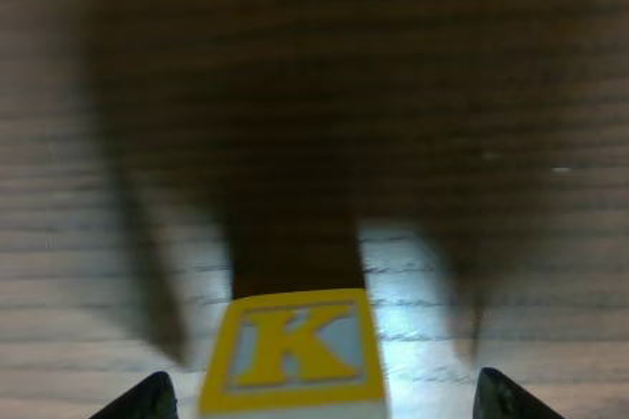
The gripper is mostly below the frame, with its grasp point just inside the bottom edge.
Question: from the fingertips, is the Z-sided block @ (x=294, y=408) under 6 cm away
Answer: Yes.

